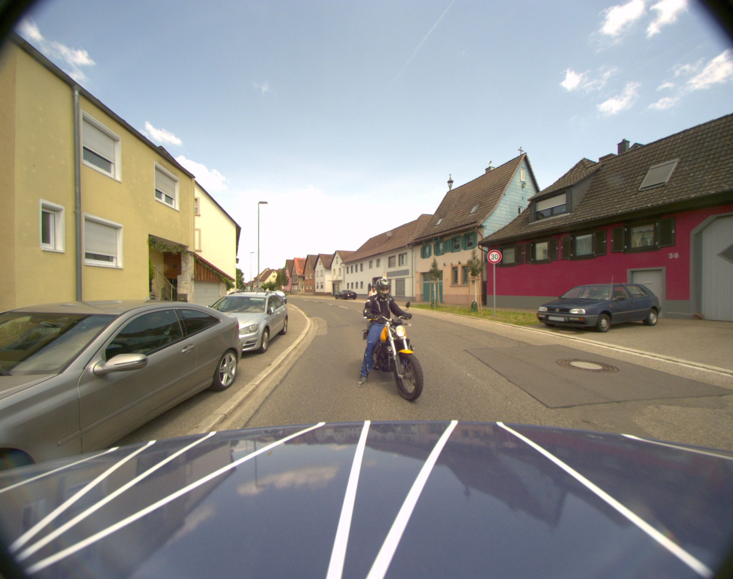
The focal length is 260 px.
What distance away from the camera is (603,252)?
469 inches

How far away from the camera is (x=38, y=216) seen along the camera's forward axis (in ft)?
19.6

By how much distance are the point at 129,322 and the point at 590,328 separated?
999cm

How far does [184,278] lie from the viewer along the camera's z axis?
39.0ft

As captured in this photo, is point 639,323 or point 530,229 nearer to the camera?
point 639,323

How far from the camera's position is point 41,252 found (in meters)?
6.08

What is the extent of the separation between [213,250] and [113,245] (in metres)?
14.2

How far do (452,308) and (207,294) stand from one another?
1540cm

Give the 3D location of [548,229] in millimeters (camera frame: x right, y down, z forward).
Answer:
(9450, -3278, 13502)

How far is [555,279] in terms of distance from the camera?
1386 cm

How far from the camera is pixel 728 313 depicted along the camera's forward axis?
8856 millimetres

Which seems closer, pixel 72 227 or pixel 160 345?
pixel 160 345

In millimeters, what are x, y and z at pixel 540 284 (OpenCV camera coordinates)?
(9803, -422, 14630)

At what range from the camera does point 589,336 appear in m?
7.67

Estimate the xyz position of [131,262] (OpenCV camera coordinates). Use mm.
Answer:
(-7876, -992, 8564)

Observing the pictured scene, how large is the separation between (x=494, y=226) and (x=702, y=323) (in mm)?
11726

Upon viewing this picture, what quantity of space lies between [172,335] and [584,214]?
1662 cm

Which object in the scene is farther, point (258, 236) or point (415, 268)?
point (415, 268)

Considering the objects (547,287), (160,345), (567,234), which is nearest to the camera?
(160,345)

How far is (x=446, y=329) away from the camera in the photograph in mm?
9878

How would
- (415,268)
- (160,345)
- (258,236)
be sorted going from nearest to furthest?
(160,345) → (258,236) → (415,268)

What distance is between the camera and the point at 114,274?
26.0 ft

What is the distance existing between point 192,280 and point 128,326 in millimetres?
11474
